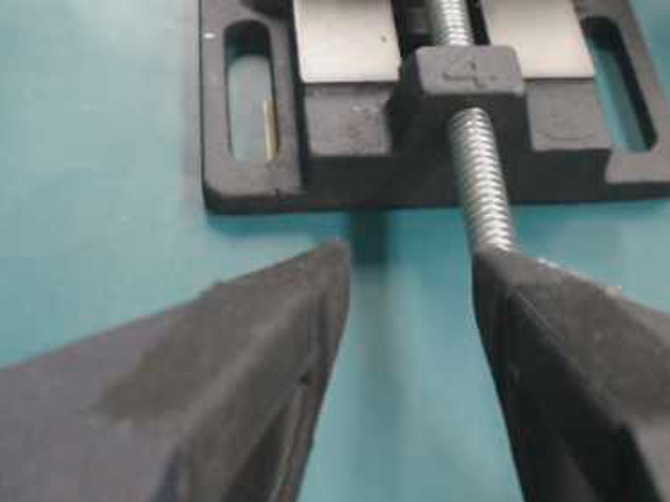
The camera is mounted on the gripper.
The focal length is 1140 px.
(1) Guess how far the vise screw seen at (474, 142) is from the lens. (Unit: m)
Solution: about 0.339 m
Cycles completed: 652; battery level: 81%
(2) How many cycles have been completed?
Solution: 652 cycles have been completed.
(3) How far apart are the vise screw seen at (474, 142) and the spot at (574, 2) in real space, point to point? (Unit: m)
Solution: about 0.127 m
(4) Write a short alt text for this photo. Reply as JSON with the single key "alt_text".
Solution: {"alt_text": "Two dark gripper fingers in front of a black vise with a threaded metal screw, on a teal surface"}
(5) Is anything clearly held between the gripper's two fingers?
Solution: No, nothing clearly held
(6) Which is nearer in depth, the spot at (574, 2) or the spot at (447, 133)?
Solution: the spot at (447, 133)
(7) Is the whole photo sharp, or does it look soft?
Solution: Soft and slightly blurry
